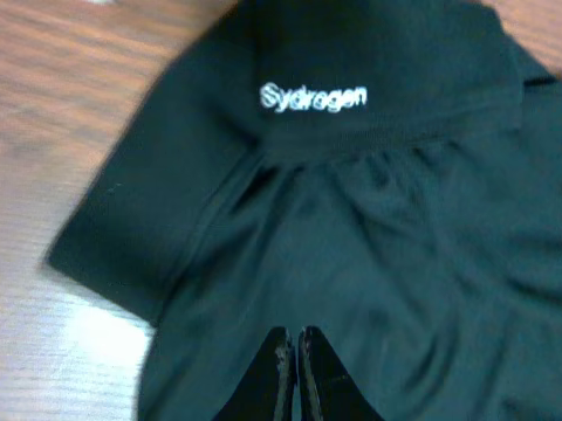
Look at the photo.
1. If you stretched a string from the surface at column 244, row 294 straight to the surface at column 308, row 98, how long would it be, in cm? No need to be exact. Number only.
12
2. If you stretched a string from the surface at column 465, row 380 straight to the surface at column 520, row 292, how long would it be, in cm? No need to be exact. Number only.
7
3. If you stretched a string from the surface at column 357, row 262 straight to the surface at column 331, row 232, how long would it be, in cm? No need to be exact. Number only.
3
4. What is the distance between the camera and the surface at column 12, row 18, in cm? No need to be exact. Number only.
19
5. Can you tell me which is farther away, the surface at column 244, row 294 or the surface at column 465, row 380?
surface at column 465, row 380
